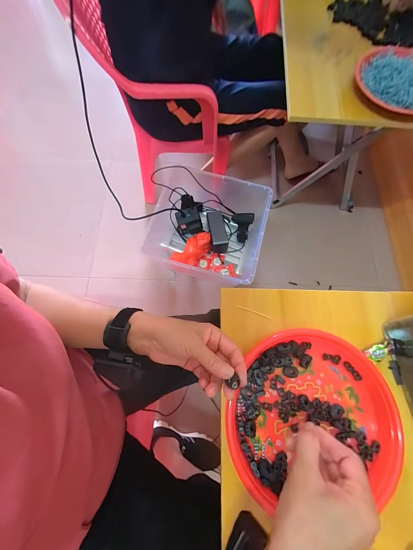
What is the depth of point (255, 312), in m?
0.374
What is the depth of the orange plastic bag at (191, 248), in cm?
66.4
